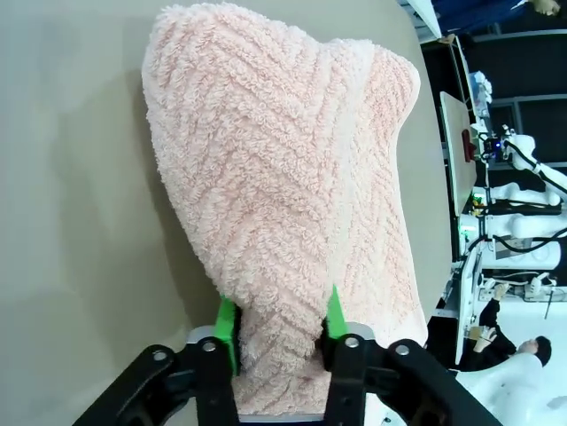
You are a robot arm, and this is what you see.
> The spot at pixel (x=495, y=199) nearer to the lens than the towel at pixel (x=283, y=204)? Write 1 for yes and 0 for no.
0
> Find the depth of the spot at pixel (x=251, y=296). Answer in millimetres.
115
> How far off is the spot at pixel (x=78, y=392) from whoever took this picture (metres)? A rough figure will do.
0.10
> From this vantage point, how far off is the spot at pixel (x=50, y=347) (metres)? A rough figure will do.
0.10
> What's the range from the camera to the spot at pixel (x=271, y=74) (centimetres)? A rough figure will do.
11
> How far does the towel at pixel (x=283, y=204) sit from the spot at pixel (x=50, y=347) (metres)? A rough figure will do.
0.11
